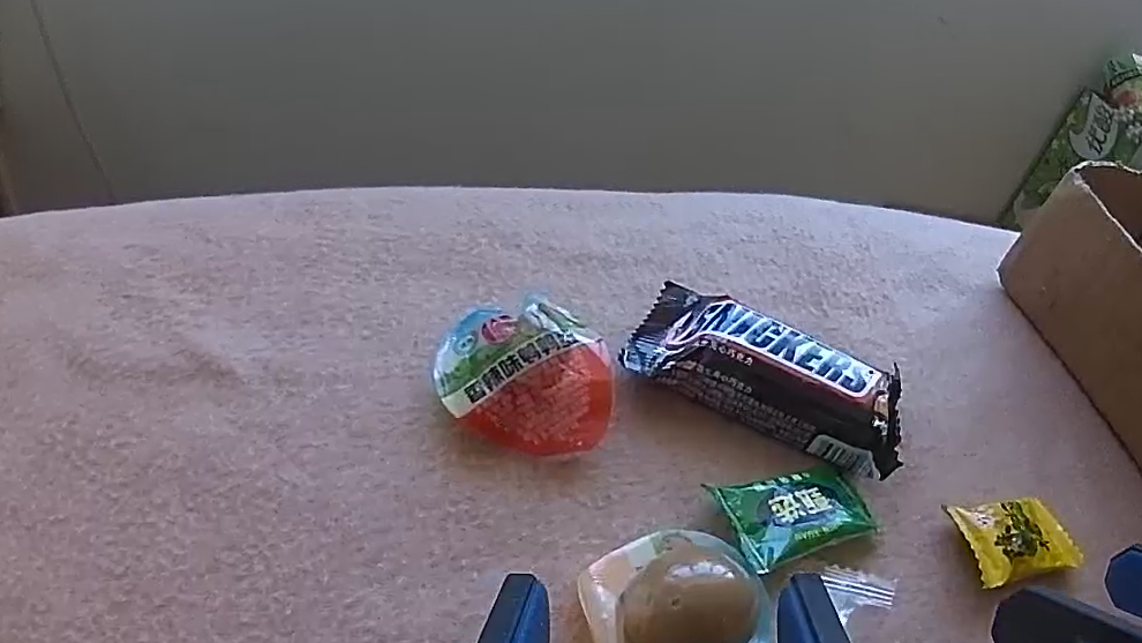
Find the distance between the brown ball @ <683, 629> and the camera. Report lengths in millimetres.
From where the picture was taken, the brown ball @ <683, 629> is about 135mm away.
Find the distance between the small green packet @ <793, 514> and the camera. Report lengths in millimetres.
From where the picture was taken, the small green packet @ <793, 514> is about 166mm away.
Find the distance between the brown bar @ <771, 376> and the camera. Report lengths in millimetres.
From where the picture was taken, the brown bar @ <771, 376> is about 178mm away.
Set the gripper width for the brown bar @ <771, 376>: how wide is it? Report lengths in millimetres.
The real width of the brown bar @ <771, 376> is roughly 28mm.
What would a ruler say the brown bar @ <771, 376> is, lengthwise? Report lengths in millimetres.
Taking its longest dimension, the brown bar @ <771, 376> measures about 76mm.
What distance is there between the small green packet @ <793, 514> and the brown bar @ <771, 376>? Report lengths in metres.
Going straight from the small green packet @ <793, 514> to the brown bar @ <771, 376> covers 0.035m.
